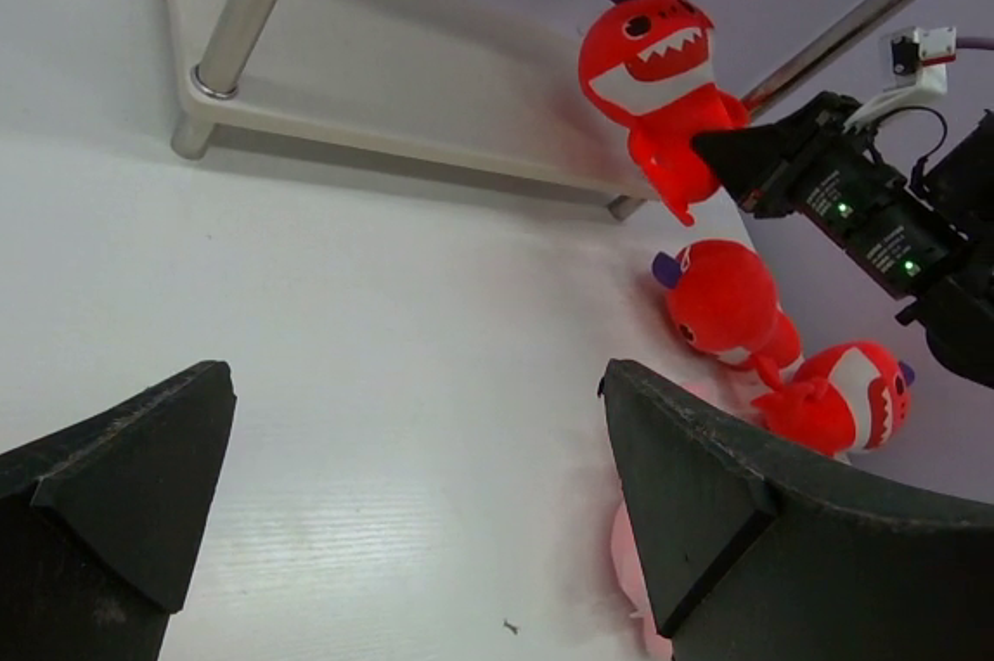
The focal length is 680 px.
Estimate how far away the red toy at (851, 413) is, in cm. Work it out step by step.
True span ≈ 10.6 cm
Edge pixels: (809, 359), (876, 446)
Span in the image = √((876 - 809)² + (446 - 359)²) = 110 px
Depth = focal length × true span / span in the image = 680 × 10.6 / 110 = 65.5 cm
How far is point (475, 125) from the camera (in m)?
0.561
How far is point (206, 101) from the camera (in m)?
0.415
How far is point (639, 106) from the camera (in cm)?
57.5
